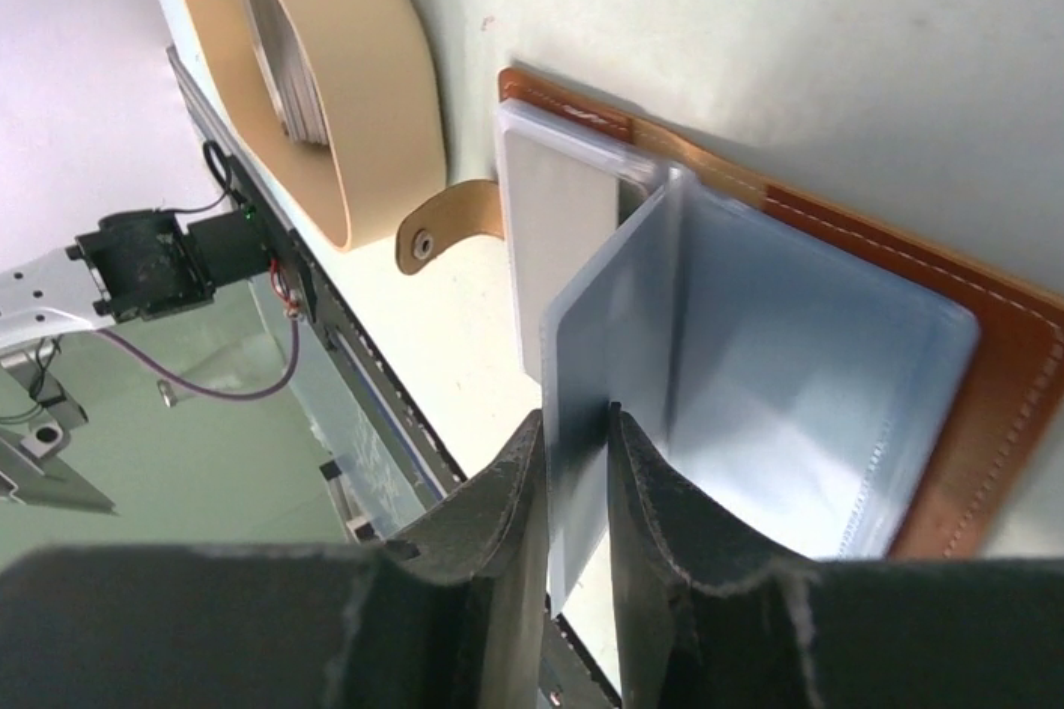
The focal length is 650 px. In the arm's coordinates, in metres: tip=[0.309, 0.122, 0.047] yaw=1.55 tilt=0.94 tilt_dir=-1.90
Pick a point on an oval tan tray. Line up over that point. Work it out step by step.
Oval tan tray: at (357, 181)
Where the gripper would land: (658, 380)
Error right in the image ≈ -0.122 m
Error up in the image ≈ 0.018 m
Image right, in the arm's axes = (cos(yaw), sin(yaw)) = (cos(1.55), sin(1.55)) = (0.021, 1.000)
Image up, in the arm's axes = (-sin(yaw), cos(yaw)) = (-1.000, 0.021)
Move = error right · image right + error up · image up = -0.122 · (0.021, 1.000) + 0.018 · (-1.000, 0.021) = (-0.021, -0.122) m
Target = tip + move = (0.309, 0.122) + (-0.021, -0.122) = (0.288, 0.000) m
Length of the move = √((-0.021)² + (-0.122)²) = 0.124 m
Lined up already (within 0.02 m)? 0.124 ≥ 0.02, so no
